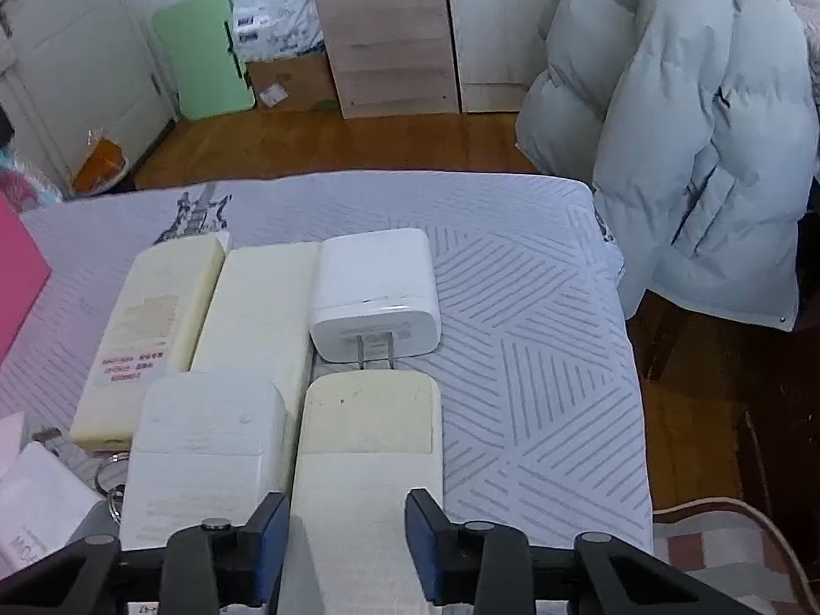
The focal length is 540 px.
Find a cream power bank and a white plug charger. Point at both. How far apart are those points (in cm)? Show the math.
Cream power bank: pixel (368, 440), depth ≈ 18.9 cm
White plug charger: pixel (375, 297), depth ≈ 21.7 cm
Offset in the image plane ≈ 5.6 cm
Depth offset = 21.7 − 18.9 = 2.8 cm
Straight-line distance = √(offset in the image plane² + depth offset²) = √(5.6² + 2.8²) = 6.3 cm
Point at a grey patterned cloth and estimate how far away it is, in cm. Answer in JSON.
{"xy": [538, 347], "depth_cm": 22.3}
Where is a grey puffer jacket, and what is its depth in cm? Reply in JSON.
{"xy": [681, 105], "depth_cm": 43.7}
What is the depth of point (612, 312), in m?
0.226
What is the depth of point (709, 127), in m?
0.458
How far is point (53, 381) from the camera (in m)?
0.267
